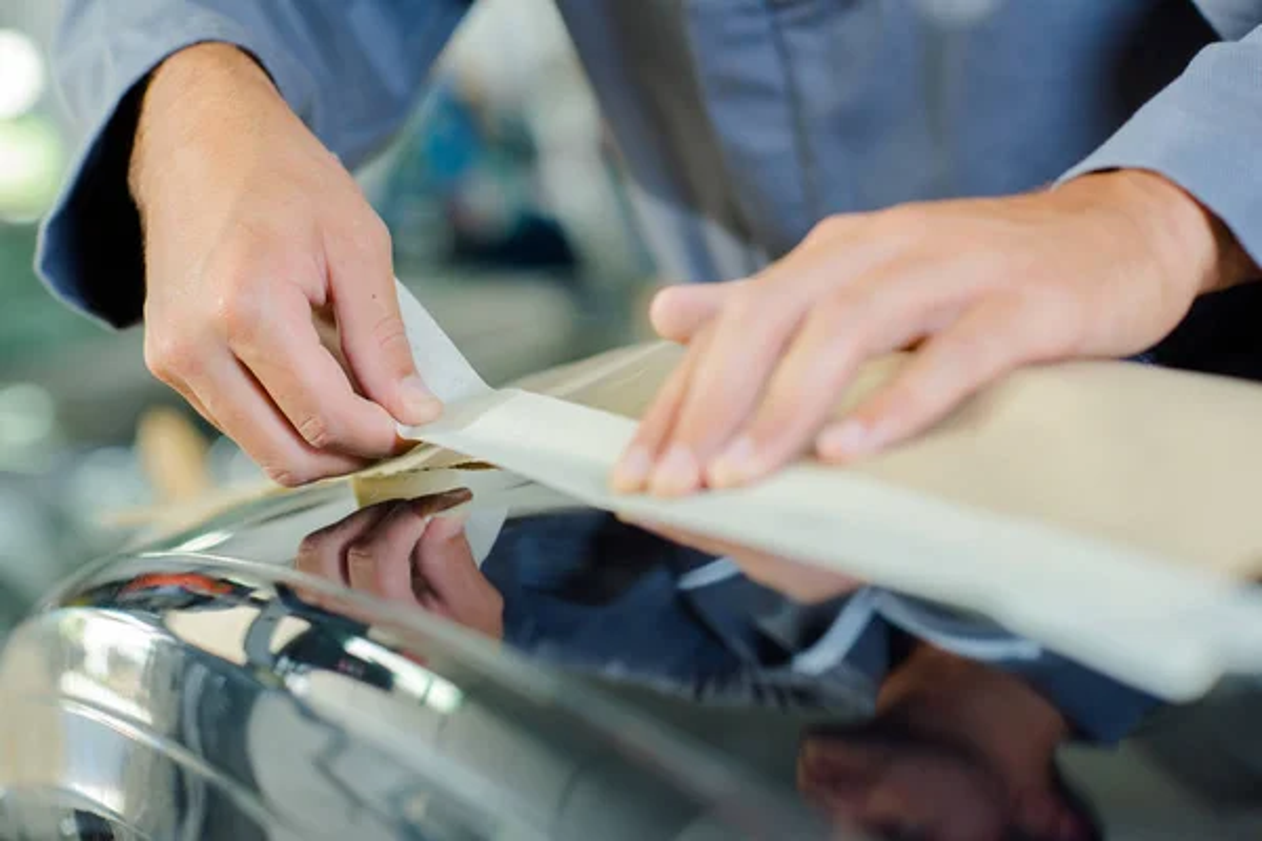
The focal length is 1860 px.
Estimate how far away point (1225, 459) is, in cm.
39.4
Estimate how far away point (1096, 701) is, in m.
0.347
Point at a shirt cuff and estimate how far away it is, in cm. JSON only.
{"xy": [104, 158], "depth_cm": 59.6}
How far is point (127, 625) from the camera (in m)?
0.419
